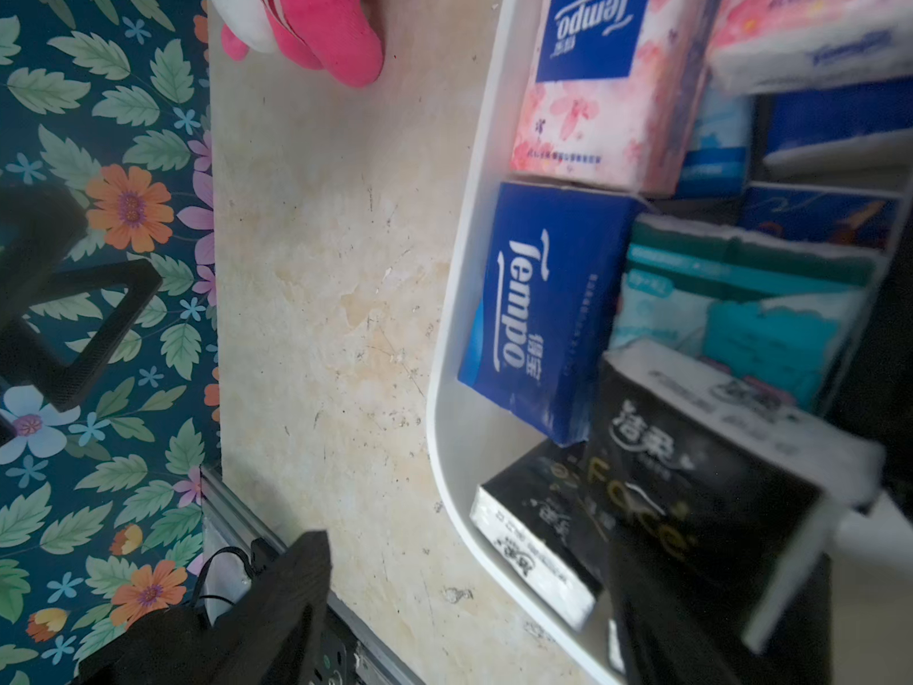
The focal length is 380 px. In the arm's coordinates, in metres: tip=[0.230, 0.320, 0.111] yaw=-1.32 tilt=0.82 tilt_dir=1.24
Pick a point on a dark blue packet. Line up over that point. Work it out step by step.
Dark blue packet: at (537, 307)
Spot straight below the gripper: (546, 492)
Offset right in the picture ≈ -0.001 m
Offset up in the picture ≈ 0.057 m
Picture right, in the arm's axes = (cos(yaw), sin(yaw)) = (cos(-1.32), sin(-1.32)) = (0.248, -0.969)
Picture up, in the arm's axes = (-sin(yaw), cos(yaw)) = (0.969, 0.248)
Move = offset right × picture right + offset up × picture up = -0.001 × (0.248, -0.969) + 0.057 × (0.969, 0.248) = (0.055, 0.015) m
Goal = tip + move = (0.230, 0.320) + (0.055, 0.015) = (0.285, 0.335) m
Length of the move = √(0.055² + 0.015²) = 0.057 m
Lined up already (within 0.02 m)? 0.057 ≥ 0.02, so no
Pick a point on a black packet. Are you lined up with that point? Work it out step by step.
Black packet: at (703, 475)
Spot straight below the gripper: (546, 492)
Offset right in the picture ≈ 0.048 m
Offset up in the picture ≈ 0.027 m
Picture right, in the arm's axes = (cos(yaw), sin(yaw)) = (cos(-1.32), sin(-1.32)) = (0.248, -0.969)
Picture up, in the arm's axes = (-sin(yaw), cos(yaw)) = (0.969, 0.248)
Move = offset right × picture right + offset up × picture up = 0.048 × (0.248, -0.969) + 0.027 × (0.969, 0.248) = (0.038, -0.040) m
Goal = tip + move = (0.230, 0.320) + (0.038, -0.040) = (0.268, 0.280) m
Length of the move = √(0.038² + (-0.040)²) = 0.055 m
Lined up (within 0.02 m)? 0.055 ≥ 0.02, so no
